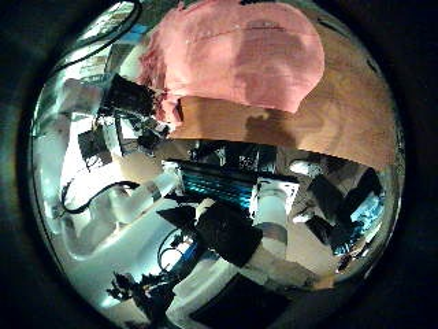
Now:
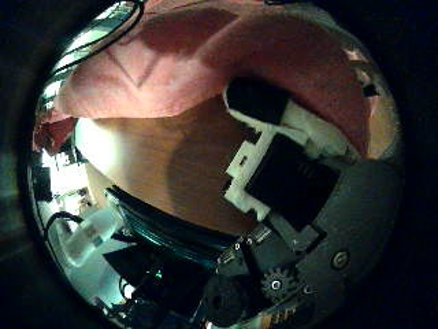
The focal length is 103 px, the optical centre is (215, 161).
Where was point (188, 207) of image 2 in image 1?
[238, 131]
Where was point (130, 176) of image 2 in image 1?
[207, 126]
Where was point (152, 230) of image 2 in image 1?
[205, 178]
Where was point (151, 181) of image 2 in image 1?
[221, 124]
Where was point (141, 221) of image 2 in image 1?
[197, 173]
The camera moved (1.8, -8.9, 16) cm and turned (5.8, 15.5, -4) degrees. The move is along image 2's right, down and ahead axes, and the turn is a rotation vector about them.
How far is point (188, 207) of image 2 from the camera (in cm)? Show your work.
Same point in image 1: (238, 131)
Lens distortion: small
Corrected for the turn = (238, 131) rotated by (-5.8, -15.5, 4) degrees = (211, 143)
Shift in y = 143 − 207 = -64 px
Pixels from centre = 143 − 161 = -18 px
Depth = (focal length × move down − pixels from centre × move ahead) ÷ shift = (103 × (-8.9) − (-18) × 16) ÷ (-64) = (-916.7 − (-288)) ÷ (-64) = -628.7 ÷ (-64) = 9.8 cm
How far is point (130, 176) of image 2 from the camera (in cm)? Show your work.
Same point in image 1: (207, 126)
Lens distortion: too large to triangulate
Estimated depth ≈ 10.6 cm
